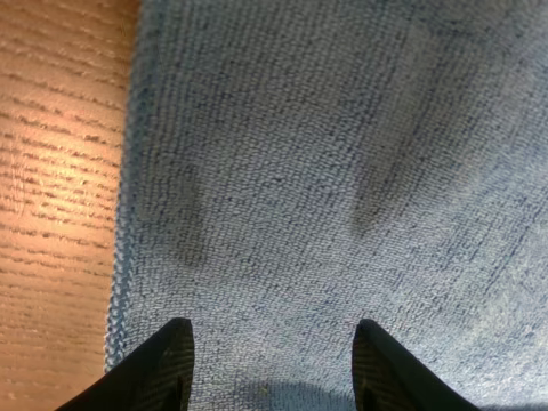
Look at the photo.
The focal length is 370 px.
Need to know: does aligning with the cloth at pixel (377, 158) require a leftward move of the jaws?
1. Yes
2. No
2. No
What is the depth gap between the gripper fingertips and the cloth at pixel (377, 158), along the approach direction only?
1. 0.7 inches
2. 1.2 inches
2. 1.2 inches
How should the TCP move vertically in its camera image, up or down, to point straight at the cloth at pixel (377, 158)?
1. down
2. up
2. up
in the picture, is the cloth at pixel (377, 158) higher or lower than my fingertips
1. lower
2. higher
2. higher
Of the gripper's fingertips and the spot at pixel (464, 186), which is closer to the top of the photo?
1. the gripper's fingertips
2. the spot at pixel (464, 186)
2. the spot at pixel (464, 186)
